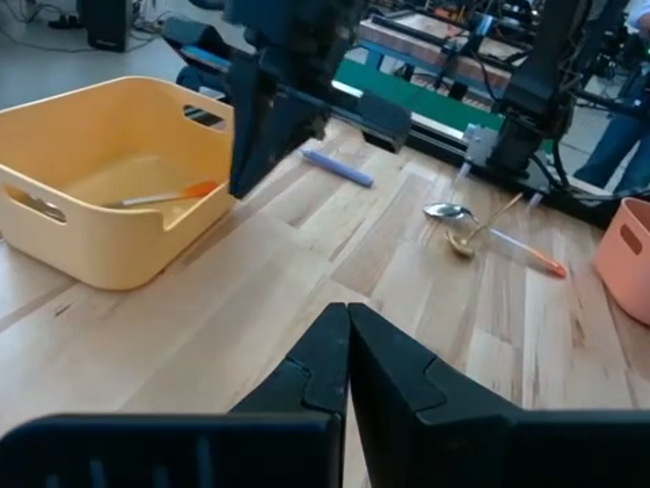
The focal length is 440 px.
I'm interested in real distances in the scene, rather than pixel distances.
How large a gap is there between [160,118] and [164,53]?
3459 mm

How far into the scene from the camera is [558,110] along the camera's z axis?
58.5 centimetres

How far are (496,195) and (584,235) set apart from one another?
0.410 feet

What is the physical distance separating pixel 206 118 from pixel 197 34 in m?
0.115

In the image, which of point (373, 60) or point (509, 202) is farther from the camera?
point (373, 60)

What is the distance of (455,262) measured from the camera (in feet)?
1.489

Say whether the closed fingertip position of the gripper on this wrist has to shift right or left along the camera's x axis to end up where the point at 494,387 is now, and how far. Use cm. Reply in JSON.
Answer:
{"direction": "right", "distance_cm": 12.0}

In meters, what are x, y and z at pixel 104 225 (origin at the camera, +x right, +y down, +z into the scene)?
(-0.131, -0.011, 0.255)

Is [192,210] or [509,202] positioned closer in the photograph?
[192,210]

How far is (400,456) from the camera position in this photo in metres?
0.065

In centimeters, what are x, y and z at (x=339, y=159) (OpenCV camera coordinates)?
(1.8, -11.2, 58.2)

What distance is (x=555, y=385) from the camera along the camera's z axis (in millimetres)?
347

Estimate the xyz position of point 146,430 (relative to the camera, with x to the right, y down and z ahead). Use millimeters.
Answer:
(-14, 15, 33)

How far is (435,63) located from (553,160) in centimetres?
101.3

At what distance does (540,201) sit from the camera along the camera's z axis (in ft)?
2.127

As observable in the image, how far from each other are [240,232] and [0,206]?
0.179 meters

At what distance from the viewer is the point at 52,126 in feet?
1.068

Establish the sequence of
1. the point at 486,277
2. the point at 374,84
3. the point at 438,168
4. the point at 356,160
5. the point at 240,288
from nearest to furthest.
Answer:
1. the point at 240,288
2. the point at 486,277
3. the point at 356,160
4. the point at 438,168
5. the point at 374,84

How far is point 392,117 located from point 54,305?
247 millimetres

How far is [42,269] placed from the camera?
0.295 meters

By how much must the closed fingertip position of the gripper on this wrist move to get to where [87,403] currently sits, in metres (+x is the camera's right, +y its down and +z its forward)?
(-0.135, 0.067, 0.122)

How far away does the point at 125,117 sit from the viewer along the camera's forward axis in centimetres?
40.0

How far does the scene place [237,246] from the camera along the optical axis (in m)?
0.377

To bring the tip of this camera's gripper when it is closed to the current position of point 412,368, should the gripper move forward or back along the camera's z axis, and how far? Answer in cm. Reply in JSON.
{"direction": "back", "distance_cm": 3.9}

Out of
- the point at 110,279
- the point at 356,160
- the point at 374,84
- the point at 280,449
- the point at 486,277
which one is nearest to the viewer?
the point at 280,449

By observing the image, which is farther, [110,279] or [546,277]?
[546,277]

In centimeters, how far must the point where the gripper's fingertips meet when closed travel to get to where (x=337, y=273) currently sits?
27.5
